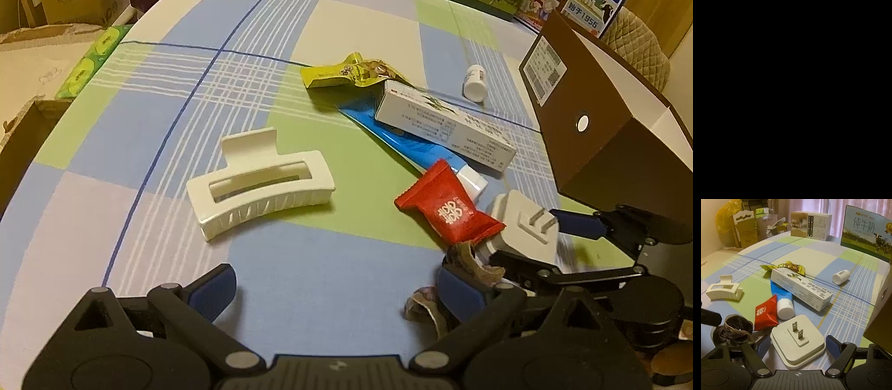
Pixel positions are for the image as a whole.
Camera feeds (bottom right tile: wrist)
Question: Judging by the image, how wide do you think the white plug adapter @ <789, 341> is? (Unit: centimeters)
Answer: ~5.5 cm

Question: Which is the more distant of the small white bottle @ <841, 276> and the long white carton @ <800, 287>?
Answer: The small white bottle

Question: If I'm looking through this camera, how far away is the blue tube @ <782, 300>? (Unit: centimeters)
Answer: ~19.4 cm

